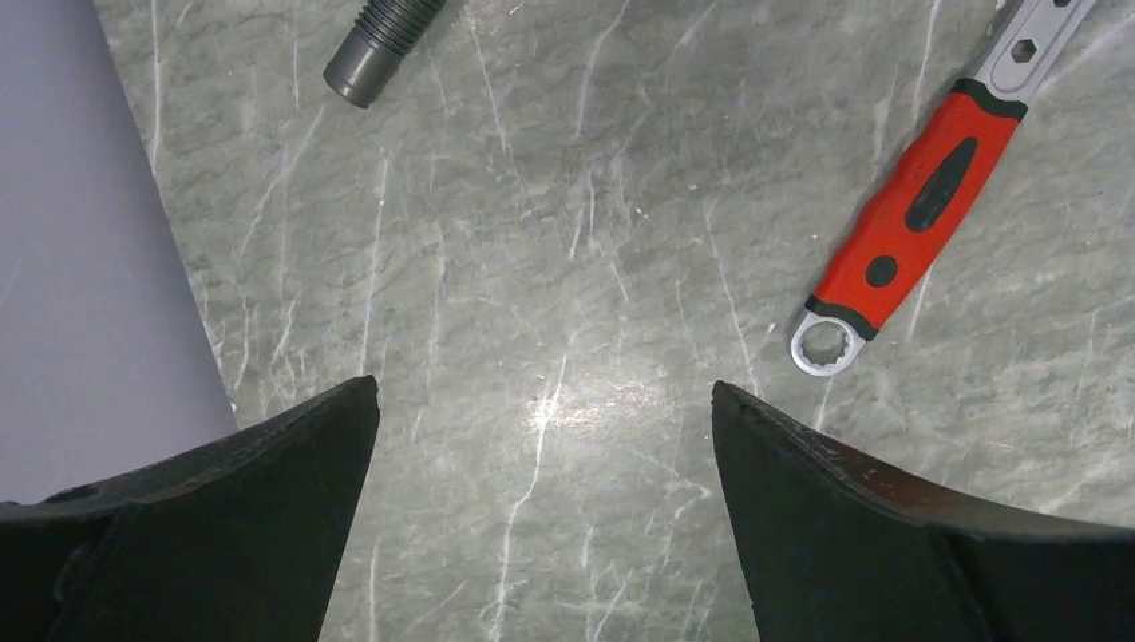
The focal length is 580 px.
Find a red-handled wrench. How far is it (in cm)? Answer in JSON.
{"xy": [912, 214], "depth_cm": 23.8}
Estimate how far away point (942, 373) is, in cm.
26.8
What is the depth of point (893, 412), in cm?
27.6
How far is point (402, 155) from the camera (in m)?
0.28
